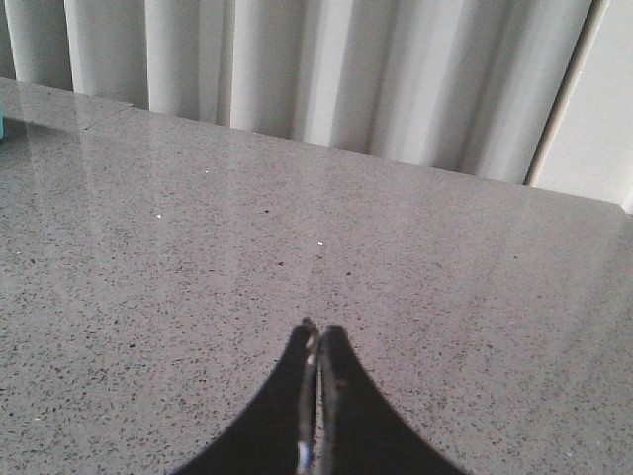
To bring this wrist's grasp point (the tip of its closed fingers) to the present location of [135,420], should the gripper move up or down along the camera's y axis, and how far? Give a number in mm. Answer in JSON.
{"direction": "down", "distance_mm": 76}

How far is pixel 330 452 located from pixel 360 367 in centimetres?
2.5

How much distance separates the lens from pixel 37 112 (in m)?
0.631

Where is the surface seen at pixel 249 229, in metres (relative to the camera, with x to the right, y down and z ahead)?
(-0.067, 0.002, 0.459)

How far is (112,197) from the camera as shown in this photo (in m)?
0.473

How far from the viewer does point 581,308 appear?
0.419 metres

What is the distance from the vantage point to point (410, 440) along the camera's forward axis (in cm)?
7.0

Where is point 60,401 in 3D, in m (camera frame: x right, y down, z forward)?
(-0.147, 0.098, 0.276)

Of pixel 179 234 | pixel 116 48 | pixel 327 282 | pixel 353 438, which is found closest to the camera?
pixel 353 438

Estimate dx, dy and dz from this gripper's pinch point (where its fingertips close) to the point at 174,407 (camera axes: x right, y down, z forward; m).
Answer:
(-0.085, 0.072, 0.165)

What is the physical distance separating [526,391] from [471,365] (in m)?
0.038

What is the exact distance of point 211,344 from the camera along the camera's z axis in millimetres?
326

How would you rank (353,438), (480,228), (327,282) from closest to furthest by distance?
(353,438), (327,282), (480,228)

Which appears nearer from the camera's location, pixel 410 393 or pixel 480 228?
pixel 410 393

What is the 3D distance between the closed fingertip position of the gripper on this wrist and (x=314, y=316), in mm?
251

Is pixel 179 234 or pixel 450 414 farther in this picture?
pixel 179 234

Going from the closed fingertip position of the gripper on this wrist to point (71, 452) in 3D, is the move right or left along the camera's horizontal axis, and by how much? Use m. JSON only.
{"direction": "left", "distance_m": 0.129}

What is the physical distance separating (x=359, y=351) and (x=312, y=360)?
25.6 cm

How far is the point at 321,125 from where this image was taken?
67.0 cm

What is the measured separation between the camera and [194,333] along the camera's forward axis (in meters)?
0.332

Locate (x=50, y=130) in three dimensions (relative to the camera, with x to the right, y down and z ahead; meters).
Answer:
(-0.325, -0.117, 0.589)

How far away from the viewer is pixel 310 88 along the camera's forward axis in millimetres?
662

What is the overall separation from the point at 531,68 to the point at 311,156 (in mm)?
287

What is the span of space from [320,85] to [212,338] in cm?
42.0

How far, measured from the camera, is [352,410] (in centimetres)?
7.8

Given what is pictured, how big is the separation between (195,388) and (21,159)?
1.198 ft

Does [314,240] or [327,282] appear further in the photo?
[314,240]
